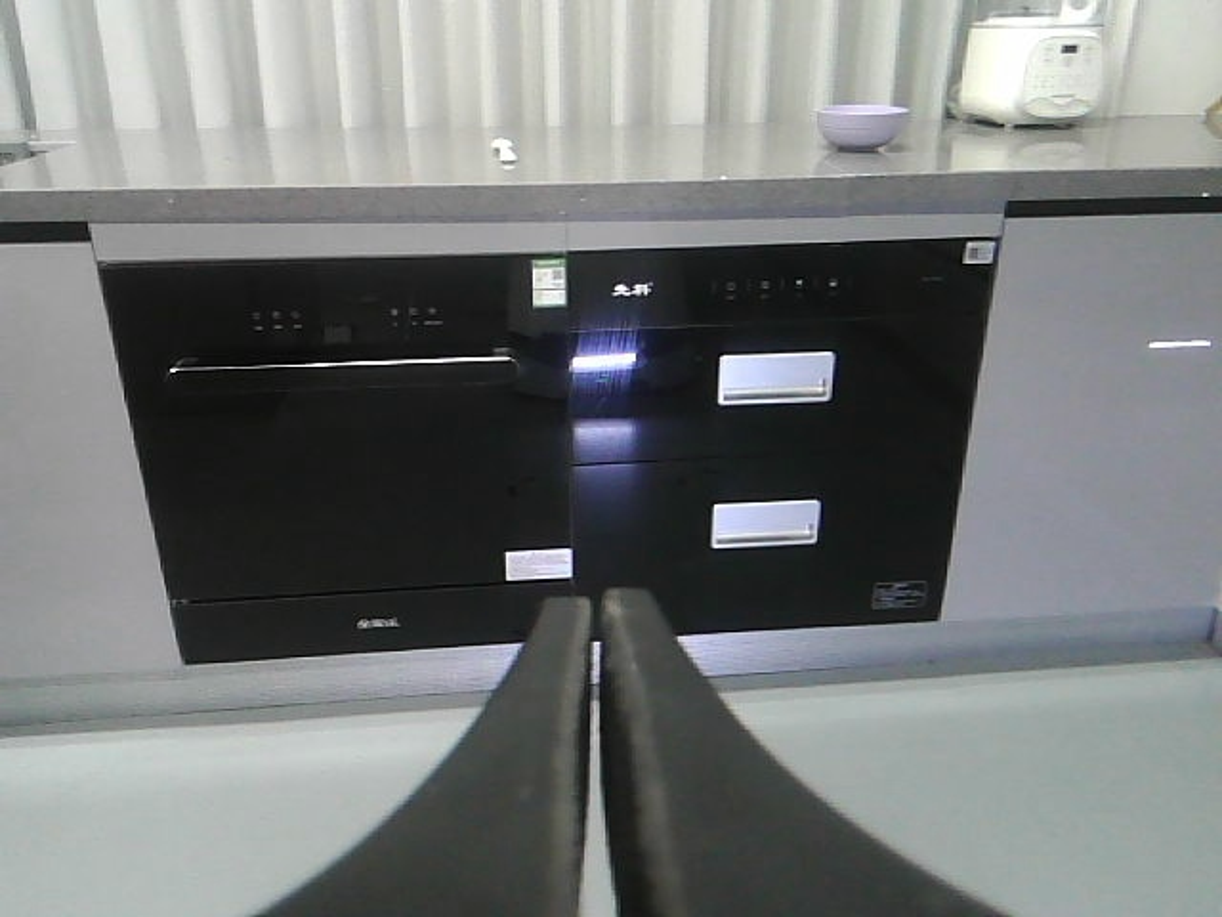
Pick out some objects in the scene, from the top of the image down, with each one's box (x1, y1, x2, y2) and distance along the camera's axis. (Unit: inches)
- white rice cooker: [959, 0, 1104, 126], 62.9 in
- lavender bowl: [817, 105, 909, 151], 54.2 in
- black built-in oven: [101, 239, 993, 663], 51.5 in

